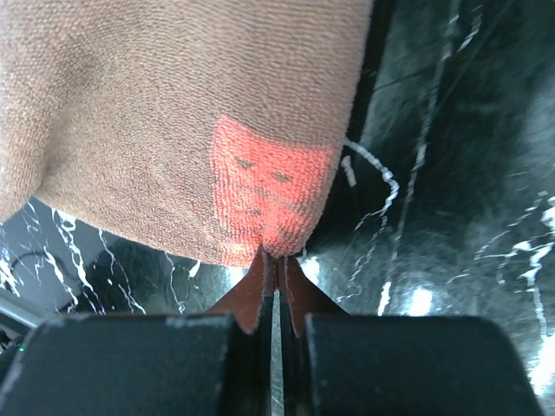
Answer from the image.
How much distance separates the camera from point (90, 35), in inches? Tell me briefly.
Roughly 4 in.
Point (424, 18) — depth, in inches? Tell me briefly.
Approximately 4 in.
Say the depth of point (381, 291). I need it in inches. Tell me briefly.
Approximately 6 in.
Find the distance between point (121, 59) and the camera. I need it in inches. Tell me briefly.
I'd say 4 in.
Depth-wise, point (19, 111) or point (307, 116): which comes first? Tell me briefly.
Going with point (307, 116).
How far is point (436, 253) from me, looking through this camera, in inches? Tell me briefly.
It's roughly 5 in from the lens.
